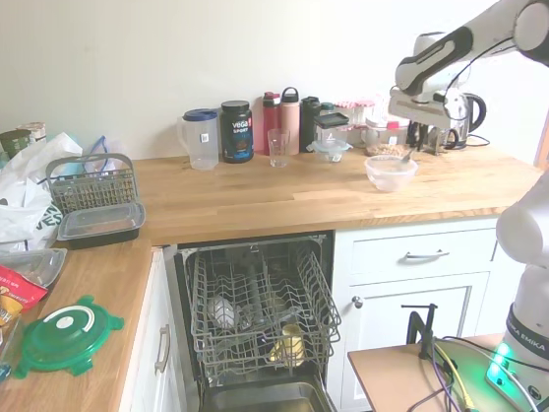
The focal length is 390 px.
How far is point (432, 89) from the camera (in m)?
0.979
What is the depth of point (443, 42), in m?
0.847
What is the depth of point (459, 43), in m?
0.808
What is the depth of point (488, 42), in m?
0.775
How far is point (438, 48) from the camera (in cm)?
86.2
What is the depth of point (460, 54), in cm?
81.7
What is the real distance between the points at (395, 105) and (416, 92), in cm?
21.7
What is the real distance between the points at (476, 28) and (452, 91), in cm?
31.6
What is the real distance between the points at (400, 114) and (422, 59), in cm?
29.5
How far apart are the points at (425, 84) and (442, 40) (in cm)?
12.9
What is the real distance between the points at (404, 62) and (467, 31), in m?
0.186
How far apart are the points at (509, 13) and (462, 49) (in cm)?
11.1
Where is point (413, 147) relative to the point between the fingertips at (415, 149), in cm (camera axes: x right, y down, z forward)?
-1.0, -0.6, -0.8
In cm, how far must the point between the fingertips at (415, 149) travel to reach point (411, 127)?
7.6
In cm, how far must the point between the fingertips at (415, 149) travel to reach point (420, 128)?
8.0
